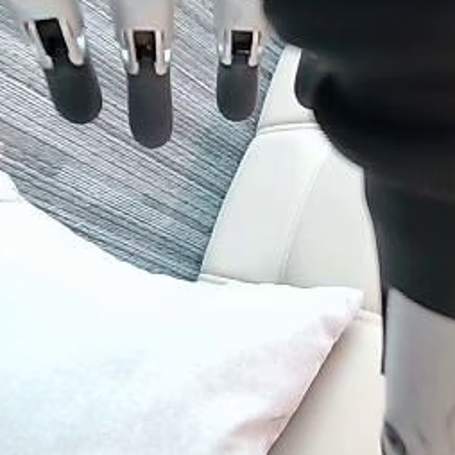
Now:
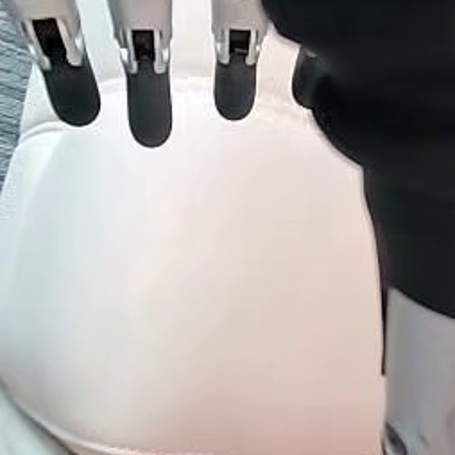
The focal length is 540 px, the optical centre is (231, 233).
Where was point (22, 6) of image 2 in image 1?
on the gripper
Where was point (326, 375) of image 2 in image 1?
out of view
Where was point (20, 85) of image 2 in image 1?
[191, 216]
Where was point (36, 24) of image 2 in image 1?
on the gripper
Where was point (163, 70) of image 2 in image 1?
on the gripper
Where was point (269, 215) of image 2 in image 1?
out of view
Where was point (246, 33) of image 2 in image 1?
on the gripper
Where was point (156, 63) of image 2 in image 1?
on the gripper
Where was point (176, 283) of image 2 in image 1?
out of view
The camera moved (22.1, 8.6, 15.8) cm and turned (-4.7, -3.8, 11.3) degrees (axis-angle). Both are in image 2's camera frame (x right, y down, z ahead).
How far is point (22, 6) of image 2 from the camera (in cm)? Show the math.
In image 1: it moves with the camera, so can't triangulate
Depth: about 13.1 cm
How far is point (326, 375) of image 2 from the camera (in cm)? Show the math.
In image 1: out of view, so can't triangulate
Depth: about 28.5 cm
